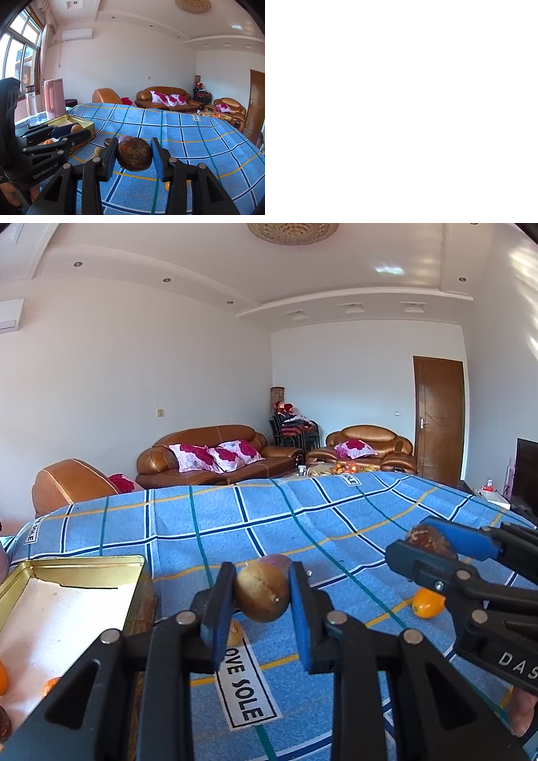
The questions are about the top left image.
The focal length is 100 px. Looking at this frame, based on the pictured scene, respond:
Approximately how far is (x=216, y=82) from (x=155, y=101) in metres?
2.84

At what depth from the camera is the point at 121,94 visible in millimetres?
2702

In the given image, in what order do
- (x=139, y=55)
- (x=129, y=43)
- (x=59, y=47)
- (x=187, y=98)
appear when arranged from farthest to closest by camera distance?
(x=187, y=98) > (x=139, y=55) > (x=129, y=43) > (x=59, y=47)

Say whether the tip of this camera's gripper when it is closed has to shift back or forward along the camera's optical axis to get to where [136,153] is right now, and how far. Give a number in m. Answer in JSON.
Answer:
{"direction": "back", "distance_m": 0.031}

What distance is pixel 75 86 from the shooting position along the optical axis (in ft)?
7.09

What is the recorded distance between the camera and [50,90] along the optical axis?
36.4 centimetres

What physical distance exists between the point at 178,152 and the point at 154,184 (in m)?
0.13

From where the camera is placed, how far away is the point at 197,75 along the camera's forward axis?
3.59m

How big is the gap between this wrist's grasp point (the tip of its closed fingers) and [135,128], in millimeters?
256

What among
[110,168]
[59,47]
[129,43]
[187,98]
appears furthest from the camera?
[187,98]

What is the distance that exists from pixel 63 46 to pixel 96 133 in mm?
2724

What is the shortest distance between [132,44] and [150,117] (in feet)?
9.10

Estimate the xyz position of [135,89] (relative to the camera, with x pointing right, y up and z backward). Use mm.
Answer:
(67, 698, -2818)

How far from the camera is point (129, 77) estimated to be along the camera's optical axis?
2.65 meters

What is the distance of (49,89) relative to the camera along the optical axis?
1.159ft

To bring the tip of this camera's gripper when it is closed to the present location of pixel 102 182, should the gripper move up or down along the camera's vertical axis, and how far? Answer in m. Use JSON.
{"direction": "down", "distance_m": 0.100}

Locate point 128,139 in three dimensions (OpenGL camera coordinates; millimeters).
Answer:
(-6, -28, -110)

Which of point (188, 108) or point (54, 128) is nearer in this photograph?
point (54, 128)

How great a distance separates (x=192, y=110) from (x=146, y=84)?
1.56m

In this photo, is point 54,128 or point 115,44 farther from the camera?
point 115,44

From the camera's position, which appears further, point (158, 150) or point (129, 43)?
point (129, 43)

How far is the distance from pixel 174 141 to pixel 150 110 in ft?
0.59

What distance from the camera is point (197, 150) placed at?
0.25 m

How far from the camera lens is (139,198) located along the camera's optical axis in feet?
0.43

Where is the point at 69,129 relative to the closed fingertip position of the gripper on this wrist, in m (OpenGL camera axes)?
(-0.108, 0.010, -0.015)

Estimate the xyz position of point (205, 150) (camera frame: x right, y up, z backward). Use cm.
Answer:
(21.9, -11.0, -24.0)

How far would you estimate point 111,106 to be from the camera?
0.50 m
